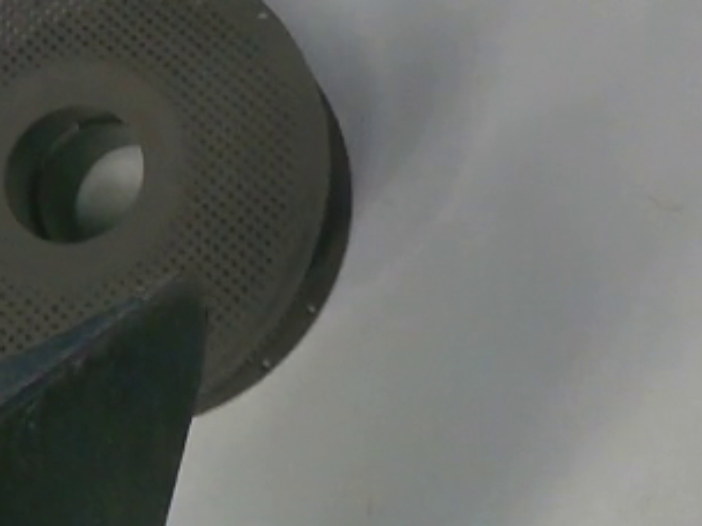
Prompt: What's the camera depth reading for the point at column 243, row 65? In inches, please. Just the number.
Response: 14.1

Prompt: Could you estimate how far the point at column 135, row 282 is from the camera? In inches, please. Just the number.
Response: 13.8

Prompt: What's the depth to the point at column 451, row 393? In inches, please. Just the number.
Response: 15.4

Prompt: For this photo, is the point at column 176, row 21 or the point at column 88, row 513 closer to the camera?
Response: point at column 88, row 513

